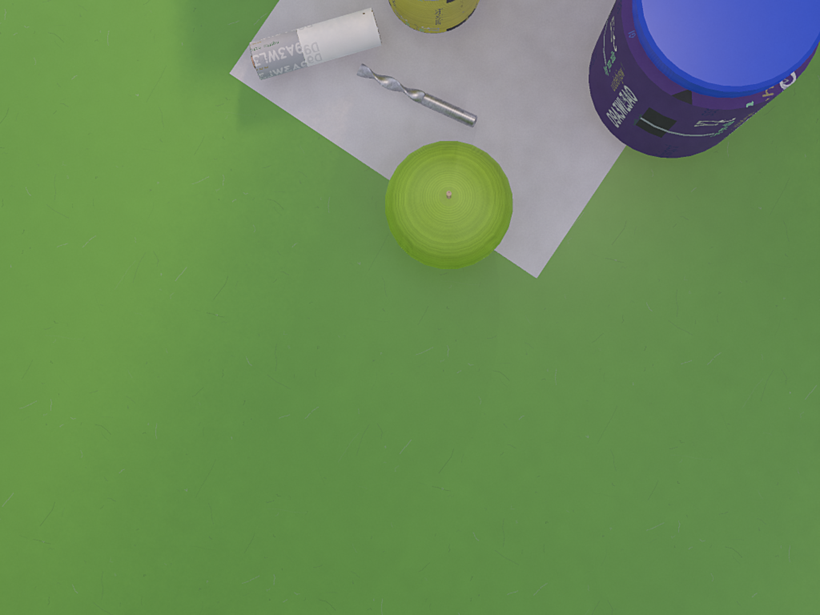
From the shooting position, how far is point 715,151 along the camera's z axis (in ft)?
2.055

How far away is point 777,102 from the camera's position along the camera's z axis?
24.67 inches

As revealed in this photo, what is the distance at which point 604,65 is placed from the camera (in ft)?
1.855

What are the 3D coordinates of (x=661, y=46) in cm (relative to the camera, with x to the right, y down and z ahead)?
(10.7, -11.2, 48.5)

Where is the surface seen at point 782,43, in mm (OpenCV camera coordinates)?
(159, -112, 483)

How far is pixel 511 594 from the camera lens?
61.8cm

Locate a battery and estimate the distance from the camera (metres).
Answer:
(315, 44), 0.616 metres

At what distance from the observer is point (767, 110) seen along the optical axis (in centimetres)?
62.7

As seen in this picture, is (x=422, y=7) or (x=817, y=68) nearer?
(x=422, y=7)

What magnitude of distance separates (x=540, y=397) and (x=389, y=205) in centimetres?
13.6

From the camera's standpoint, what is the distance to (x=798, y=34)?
483 millimetres

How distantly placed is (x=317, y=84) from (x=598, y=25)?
6.30 inches

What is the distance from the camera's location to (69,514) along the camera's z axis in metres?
0.628

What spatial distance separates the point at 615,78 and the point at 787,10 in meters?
0.093

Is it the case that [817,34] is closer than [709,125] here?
Yes

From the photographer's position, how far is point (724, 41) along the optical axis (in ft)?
1.588

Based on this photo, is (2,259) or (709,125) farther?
(2,259)

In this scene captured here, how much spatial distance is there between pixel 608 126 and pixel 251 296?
21.8 centimetres
